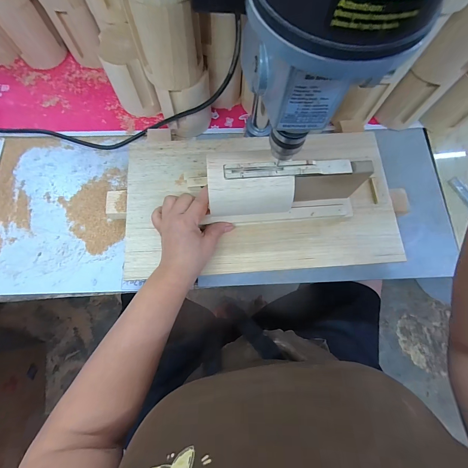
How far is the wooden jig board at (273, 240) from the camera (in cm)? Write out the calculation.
Edge pixels: (126, 212), (389, 194)
Actual span ≈ 38.1 cm
Span in pixels = √((389 − 126)² + (212 − 194)²) = 264 px
Focal length ≈ 260 px
Depth = focal length × actual span / span in pixels = 260 × 38.1 / 264 = 37.5 cm
